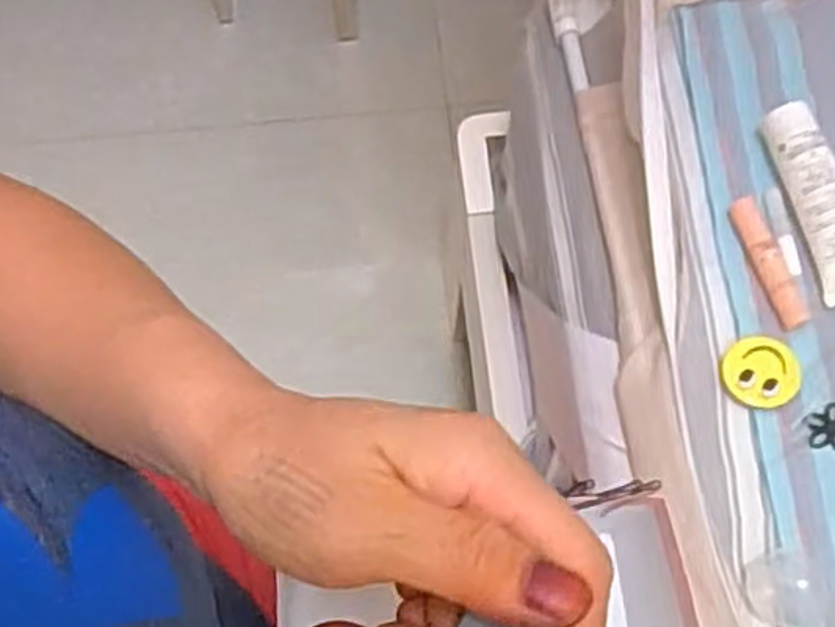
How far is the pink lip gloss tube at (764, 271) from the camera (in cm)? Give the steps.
Opposite edges: (736, 199), (800, 326)
Physical size ≈ 8.3 cm
Size in the image = √((800 − 736)² + (326 − 199)²) = 142 px
Focal length ≈ 950 px
Distance from the camera = focal length × physical size ÷ size in the image = 950 × 8.3 ÷ 142 = 55.5 cm
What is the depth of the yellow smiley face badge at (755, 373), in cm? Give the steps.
Opposite edges: (718, 372), (801, 372)
Physical size ≈ 4.7 cm
Size in the image = 801 − 718 = 83 px
Distance from the camera = focal length × physical size ÷ size in the image = 950 × 4.7 ÷ 83 = 53.8 cm
